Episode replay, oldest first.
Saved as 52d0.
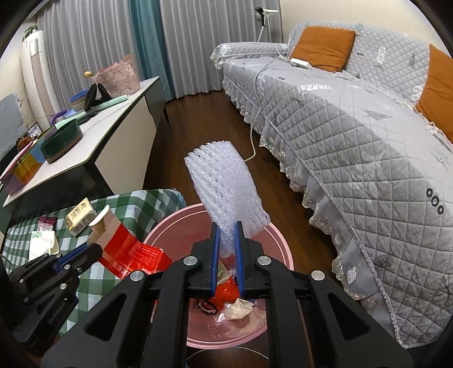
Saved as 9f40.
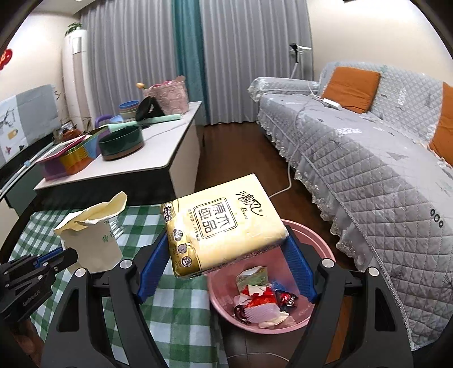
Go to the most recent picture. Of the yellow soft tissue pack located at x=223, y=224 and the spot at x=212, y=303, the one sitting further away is the spot at x=212, y=303.
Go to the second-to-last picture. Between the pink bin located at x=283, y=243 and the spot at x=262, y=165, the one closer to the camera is the pink bin located at x=283, y=243.
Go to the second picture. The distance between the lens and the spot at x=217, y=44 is 1.540 meters.
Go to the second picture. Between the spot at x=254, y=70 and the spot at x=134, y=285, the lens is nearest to the spot at x=134, y=285.
